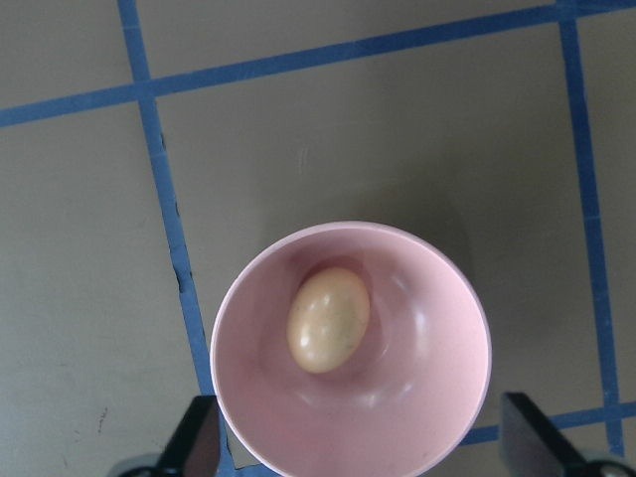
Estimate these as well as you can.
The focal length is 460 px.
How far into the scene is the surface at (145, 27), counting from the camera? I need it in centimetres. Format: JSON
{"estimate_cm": 25.4}

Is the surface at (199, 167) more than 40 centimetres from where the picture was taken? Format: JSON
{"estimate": false}

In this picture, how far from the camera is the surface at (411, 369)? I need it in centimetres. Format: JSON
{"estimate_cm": 26.1}

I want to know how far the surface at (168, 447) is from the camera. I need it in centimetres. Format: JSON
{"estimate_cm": 11.5}

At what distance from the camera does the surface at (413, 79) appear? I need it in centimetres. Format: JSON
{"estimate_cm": 25.6}

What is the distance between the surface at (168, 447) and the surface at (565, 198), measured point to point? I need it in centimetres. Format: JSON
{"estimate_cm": 24.3}

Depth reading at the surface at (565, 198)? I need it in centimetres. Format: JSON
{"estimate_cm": 26.3}

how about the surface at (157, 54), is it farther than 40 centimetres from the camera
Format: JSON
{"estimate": false}

